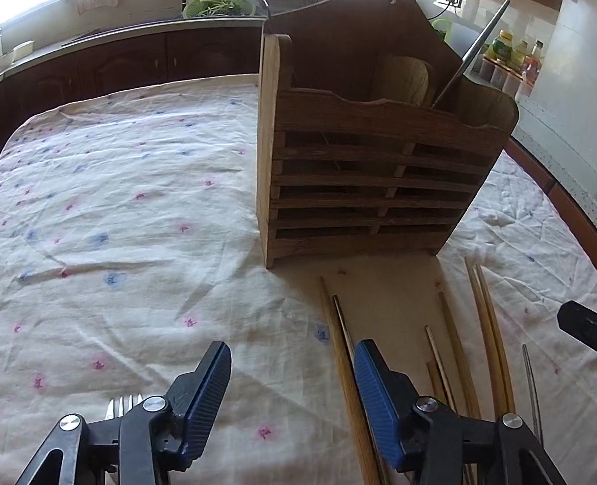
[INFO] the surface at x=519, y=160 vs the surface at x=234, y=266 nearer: The surface at x=234, y=266.
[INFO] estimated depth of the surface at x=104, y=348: 5.4 in.
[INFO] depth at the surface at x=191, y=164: 10.2 in.
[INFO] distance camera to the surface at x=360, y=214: 7.1 in.
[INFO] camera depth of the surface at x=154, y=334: 5.9 in.
